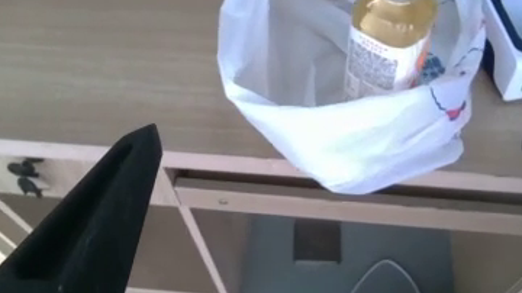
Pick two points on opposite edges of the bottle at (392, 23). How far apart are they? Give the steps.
Real size ≈ 5.7 cm
Edge pixels: (353, 18), (430, 29)
Size in the image = √((430 - 353)² + (29 - 18)²) = 78 px
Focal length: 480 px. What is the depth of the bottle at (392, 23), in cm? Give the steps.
Distance from the camera = focal length · real size / size in the image = 480 · 5.7 / 78 = 35.1 cm
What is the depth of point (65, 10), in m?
0.55
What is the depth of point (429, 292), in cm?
103.1
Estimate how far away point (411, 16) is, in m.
0.34
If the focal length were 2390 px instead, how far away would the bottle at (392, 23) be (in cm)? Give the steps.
Distance from the camera = focal length · real size / size in the image = 2390 · 5.7 / 78 = 174.7 cm
